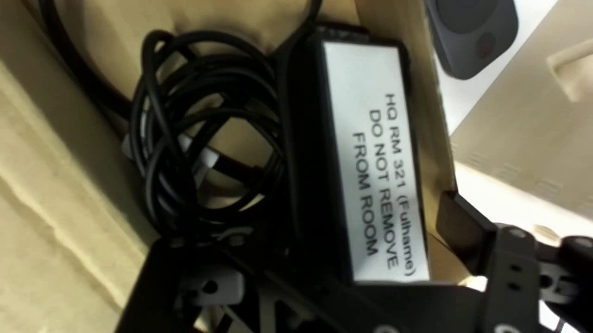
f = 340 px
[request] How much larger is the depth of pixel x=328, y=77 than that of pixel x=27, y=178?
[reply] ~2.8 centimeters
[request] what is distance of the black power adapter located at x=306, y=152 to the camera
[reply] ~11.3 centimeters
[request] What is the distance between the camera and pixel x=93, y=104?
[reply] ~12.3 centimeters
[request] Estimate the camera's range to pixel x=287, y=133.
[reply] ~11.0 centimeters
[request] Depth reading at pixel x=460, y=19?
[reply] ~16.4 centimeters
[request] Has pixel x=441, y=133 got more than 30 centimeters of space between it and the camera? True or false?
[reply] False
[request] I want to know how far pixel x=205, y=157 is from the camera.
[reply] ~14.3 centimeters
